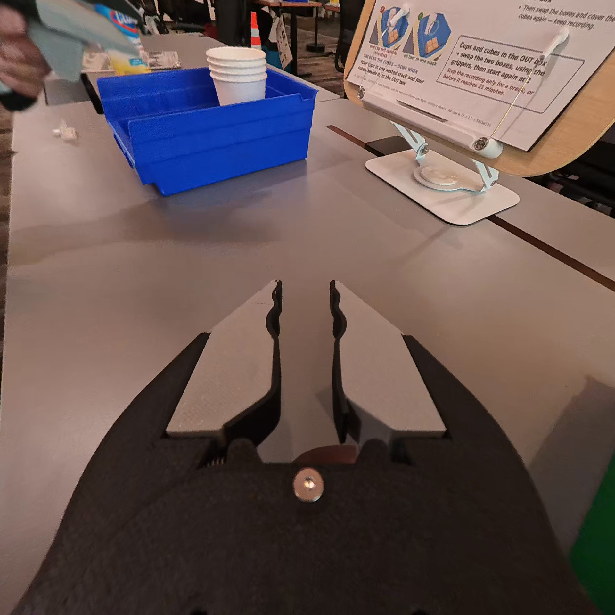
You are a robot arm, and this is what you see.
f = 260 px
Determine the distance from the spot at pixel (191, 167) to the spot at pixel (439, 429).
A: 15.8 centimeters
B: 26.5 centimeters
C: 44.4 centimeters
C
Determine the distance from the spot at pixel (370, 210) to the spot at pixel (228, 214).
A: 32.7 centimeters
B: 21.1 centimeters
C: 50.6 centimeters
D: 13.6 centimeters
B
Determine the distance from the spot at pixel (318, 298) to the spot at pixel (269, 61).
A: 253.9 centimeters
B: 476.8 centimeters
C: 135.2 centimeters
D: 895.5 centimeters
B
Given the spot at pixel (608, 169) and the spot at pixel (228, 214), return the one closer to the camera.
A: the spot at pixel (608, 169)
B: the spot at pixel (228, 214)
B
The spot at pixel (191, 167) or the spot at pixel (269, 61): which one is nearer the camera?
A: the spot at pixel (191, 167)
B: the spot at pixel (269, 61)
A
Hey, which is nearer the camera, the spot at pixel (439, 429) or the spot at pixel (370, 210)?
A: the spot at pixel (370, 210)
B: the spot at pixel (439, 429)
B
